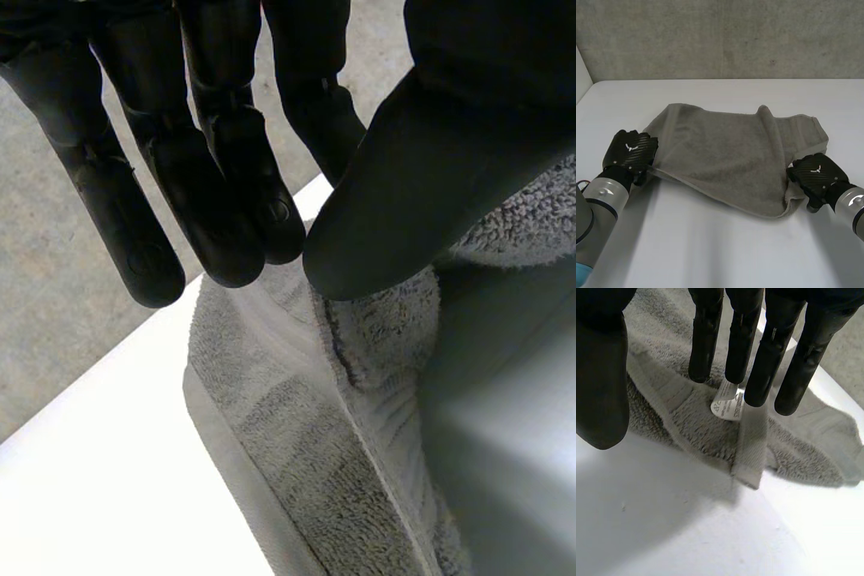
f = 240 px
> What's the z-distance of point (840, 335) from the camera? Use mm. A rough figure will do.
It's roughly 612 millimetres from the lens.
> How far away from the viewer does point (851, 326) sit? Use mm. A rough figure will do.
Around 593 millimetres.
> Measure the straight-line distance from point (861, 394) to point (833, 339). Use mm. A rough figure will do.
Somewhere around 159 millimetres.
